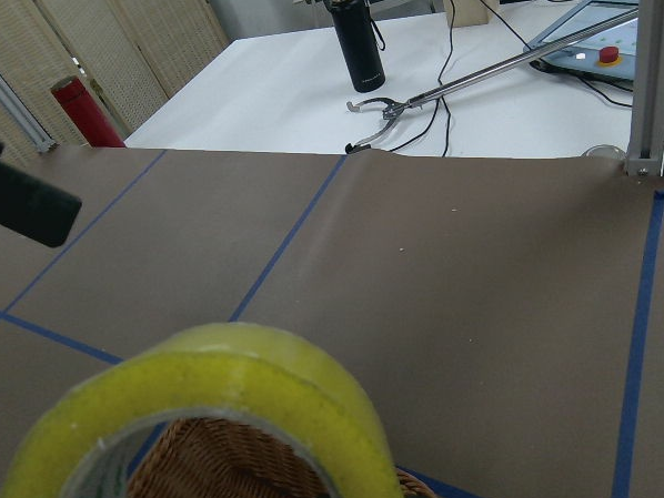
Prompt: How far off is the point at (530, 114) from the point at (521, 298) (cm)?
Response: Around 47.5 cm, point to point.

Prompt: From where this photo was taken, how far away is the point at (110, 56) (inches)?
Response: Close to 69.1 in.

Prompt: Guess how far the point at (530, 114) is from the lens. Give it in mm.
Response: Roughly 849 mm.

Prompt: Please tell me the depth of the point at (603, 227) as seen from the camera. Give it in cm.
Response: I'd estimate 51.4 cm.

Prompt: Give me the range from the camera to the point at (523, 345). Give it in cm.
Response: I'd estimate 45.4 cm.

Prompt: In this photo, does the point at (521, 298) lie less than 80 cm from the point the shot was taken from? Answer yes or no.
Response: Yes

